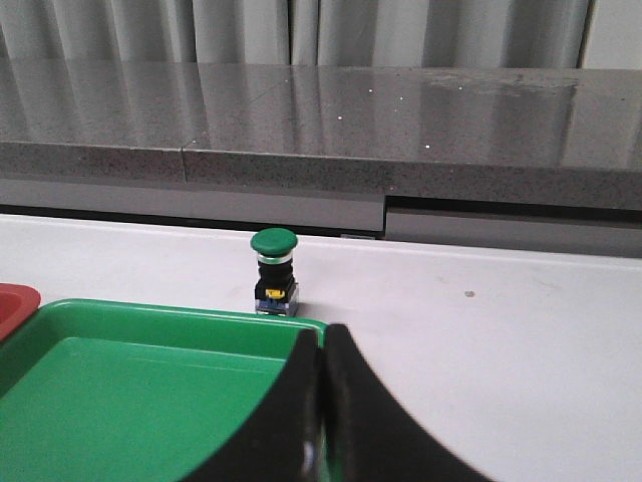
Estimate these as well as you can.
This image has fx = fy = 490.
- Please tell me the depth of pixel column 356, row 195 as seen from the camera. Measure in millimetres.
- roughly 543 mm
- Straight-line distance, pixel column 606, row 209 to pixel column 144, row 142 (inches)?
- roughly 19.7 in
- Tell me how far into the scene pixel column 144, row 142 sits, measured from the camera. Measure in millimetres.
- roughly 567 mm
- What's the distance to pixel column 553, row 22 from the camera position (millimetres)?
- roughly 960 mm
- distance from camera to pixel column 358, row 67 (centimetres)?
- roughly 100.2 cm
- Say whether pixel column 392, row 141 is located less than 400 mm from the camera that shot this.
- no
